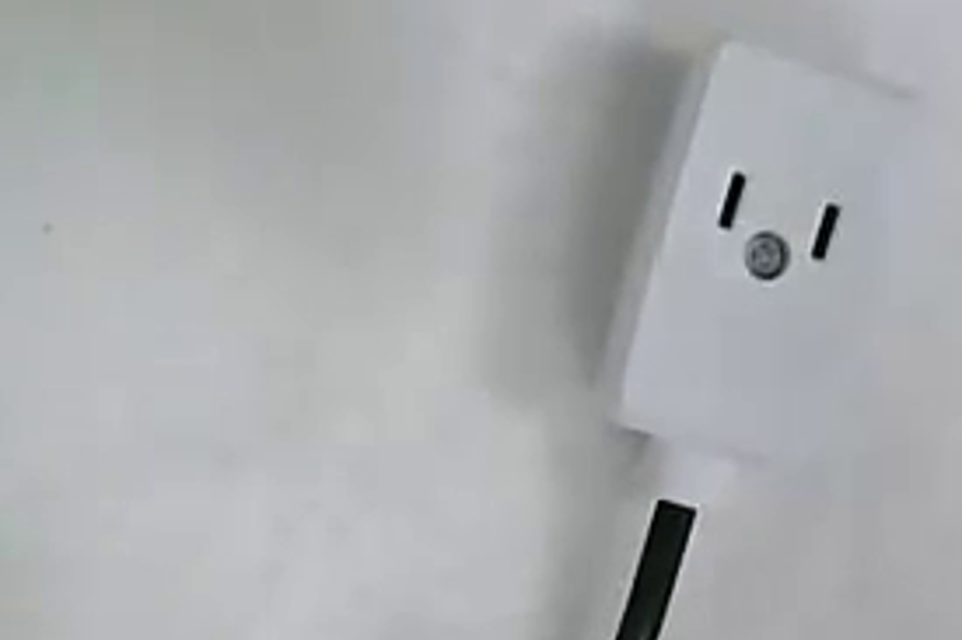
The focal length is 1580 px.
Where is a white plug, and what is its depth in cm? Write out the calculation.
Pixel: (739, 337)
Edge pixels: (709, 452), (813, 71)
Apparent size = sqrt((813 - 709)^2 + (452 - 71)^2) = 395 px
Real size ≈ 4.4 cm
Distance from the camera = focal length * real size / apparent size = 1580 * 4.4 / 395 = 17.6 cm
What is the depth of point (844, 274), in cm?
18.0
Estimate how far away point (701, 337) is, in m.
0.175
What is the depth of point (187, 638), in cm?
19.2
